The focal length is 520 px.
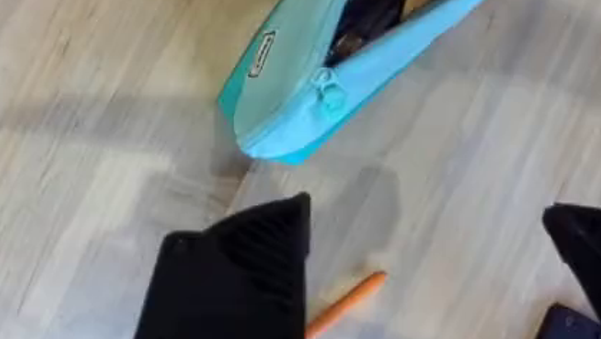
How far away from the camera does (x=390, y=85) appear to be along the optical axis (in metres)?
0.41

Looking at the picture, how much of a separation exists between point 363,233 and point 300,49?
0.530 feet

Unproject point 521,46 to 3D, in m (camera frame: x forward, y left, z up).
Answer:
(0.440, -0.186, 0.103)

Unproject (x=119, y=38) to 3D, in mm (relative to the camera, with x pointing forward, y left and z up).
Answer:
(365, 124, 90)

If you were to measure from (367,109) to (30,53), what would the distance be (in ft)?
0.79

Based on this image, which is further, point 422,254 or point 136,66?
point 422,254

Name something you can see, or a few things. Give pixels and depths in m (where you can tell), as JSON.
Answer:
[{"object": "bag", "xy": [357, 35]}, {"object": "orange pen", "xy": [344, 306], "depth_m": 0.395}]

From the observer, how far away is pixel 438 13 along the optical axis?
320 mm

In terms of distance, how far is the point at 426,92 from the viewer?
0.42 metres

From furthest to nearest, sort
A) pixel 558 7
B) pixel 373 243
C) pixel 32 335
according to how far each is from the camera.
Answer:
1. pixel 558 7
2. pixel 373 243
3. pixel 32 335

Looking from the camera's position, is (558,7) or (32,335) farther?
(558,7)

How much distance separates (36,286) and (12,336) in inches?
1.41

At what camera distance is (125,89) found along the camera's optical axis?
14.39 inches

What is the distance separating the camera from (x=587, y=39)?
0.46 meters

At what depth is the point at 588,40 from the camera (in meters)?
0.46

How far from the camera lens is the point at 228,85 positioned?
37.2 cm

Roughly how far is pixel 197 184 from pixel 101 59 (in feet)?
0.35

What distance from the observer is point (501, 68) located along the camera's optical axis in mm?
435
